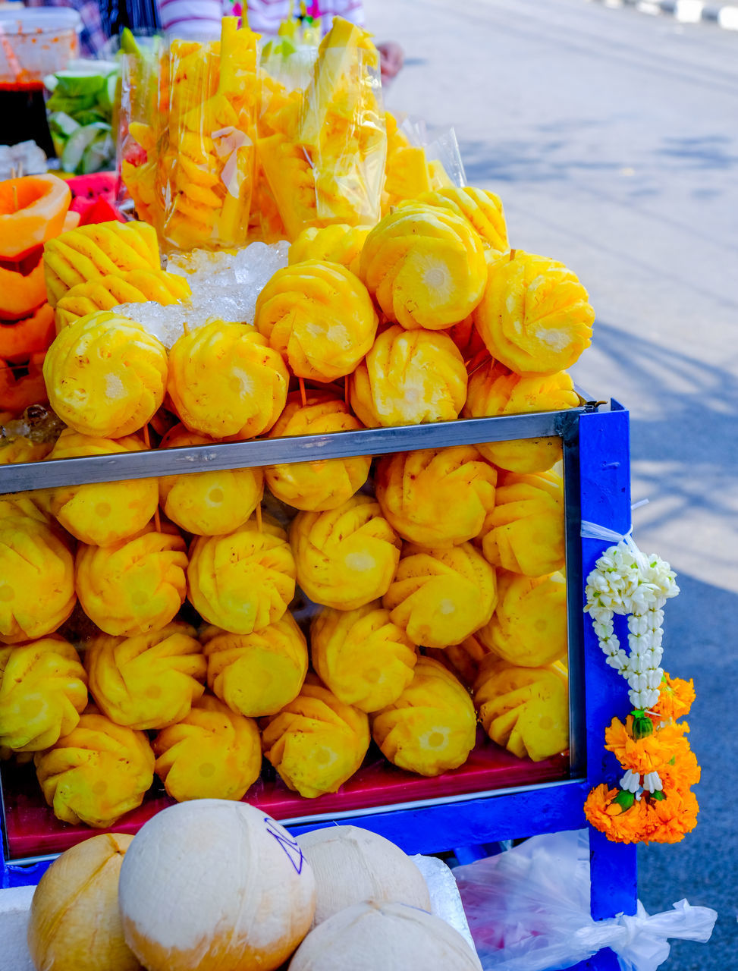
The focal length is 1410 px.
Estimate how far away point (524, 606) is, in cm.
125.3
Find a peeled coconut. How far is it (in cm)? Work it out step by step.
Position in the image: (360, 870)
Endpoints: (300, 848), (427, 890)
Span in pixels = sqrt((427 - 300)^2 + (890 - 848)^2) = 134 px
True span ≈ 9.5 cm
Depth = focal length * true span / span in pixels = 1410 * 9.5 / 134 = 100.0 cm
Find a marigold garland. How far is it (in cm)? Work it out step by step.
Position in the image: (651, 700)
Endpoints: (628, 534), (654, 840)
Span in pixels = sqrt((654 - 628)^2 + (840 - 534)^2) = 307 px
True span ≈ 26.7 cm
Depth = focal length * true span / span in pixels = 1410 * 26.7 / 307 = 122.6 cm
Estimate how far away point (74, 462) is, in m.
1.134
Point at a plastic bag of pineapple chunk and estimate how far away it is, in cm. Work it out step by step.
Position in the image: (210, 141)
Endpoints: (202, 246), (224, 18)
Span in pixels = sqrt((224 - 202)^2 + (246 - 18)^2) = 229 px
True span ≈ 23.9 cm
Depth = focal length * true span / span in pixels = 1410 * 23.9 / 229 = 147.2 cm
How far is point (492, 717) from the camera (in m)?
1.292
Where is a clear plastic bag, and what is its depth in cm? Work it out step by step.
Position in the image: (325, 132)
Endpoints: (321, 225), (336, 17)
Span in pixels = sqrt((336 - 321)^2 + (225 - 17)^2) = 209 px
True span ≈ 21.2 cm
Depth = focal length * true span / span in pixels = 1410 * 21.2 / 209 = 143.0 cm
